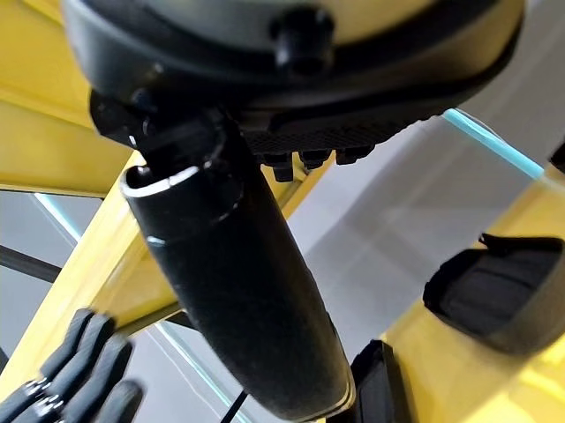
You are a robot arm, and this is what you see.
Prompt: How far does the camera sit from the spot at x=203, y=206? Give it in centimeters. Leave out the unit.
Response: 5.1

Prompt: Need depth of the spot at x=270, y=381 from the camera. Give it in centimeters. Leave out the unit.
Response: 7.0

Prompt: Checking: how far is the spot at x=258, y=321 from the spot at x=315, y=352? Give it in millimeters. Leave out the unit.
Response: 20

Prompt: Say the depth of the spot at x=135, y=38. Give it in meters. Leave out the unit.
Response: 0.045

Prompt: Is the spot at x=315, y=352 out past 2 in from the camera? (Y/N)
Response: Y

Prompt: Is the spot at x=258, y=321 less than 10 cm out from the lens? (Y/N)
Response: Y

